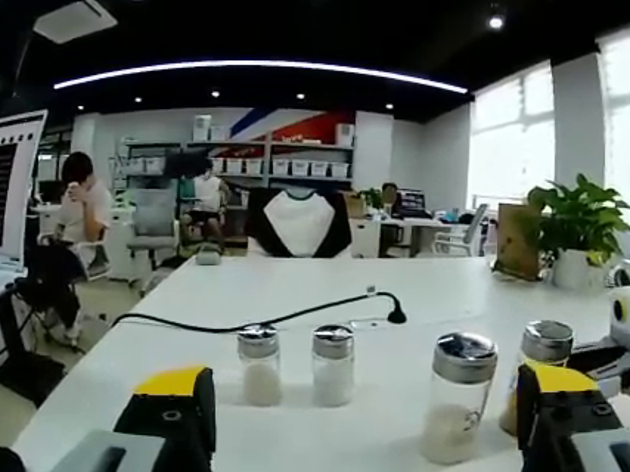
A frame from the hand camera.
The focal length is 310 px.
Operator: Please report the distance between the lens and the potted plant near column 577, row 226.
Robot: ~64.2 cm
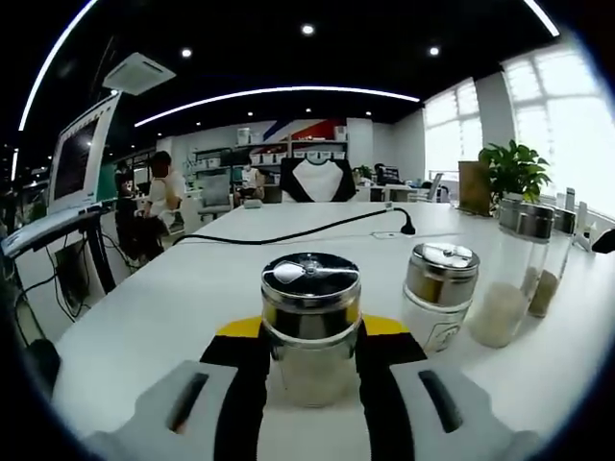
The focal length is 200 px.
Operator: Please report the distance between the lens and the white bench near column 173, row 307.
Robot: ~16.9 cm
